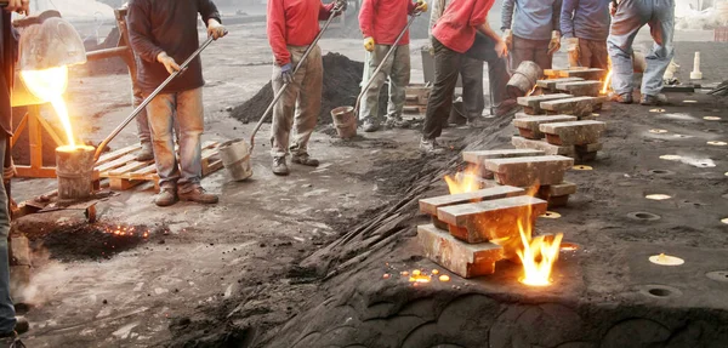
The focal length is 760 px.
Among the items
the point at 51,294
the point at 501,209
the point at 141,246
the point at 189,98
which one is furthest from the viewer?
the point at 189,98

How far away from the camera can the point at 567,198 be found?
4578 millimetres

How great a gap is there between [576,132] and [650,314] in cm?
258

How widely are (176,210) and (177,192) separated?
1.14 ft

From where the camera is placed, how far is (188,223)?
631cm

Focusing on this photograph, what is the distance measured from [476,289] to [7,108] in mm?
2439

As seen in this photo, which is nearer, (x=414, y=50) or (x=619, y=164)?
(x=619, y=164)

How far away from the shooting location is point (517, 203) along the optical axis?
3.66 metres

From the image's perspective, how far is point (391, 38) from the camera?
9.99 metres

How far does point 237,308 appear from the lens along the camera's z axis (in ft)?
14.7

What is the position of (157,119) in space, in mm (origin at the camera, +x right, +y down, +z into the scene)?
(-1838, -485, 6793)

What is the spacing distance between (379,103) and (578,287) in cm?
825

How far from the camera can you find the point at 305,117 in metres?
8.28

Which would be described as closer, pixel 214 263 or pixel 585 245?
pixel 585 245

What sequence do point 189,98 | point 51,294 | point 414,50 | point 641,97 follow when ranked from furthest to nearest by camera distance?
1. point 414,50
2. point 641,97
3. point 189,98
4. point 51,294

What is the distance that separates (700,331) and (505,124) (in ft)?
17.1

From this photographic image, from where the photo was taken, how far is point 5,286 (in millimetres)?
3566

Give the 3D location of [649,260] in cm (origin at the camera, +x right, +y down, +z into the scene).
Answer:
(132, 40, 354)

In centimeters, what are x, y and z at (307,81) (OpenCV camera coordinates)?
(-60, -98, 809)

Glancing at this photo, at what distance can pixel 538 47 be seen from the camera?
9.21 m

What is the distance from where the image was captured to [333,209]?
21.9 feet

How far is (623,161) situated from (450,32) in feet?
9.31

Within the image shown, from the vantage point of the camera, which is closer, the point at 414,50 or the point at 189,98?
the point at 189,98
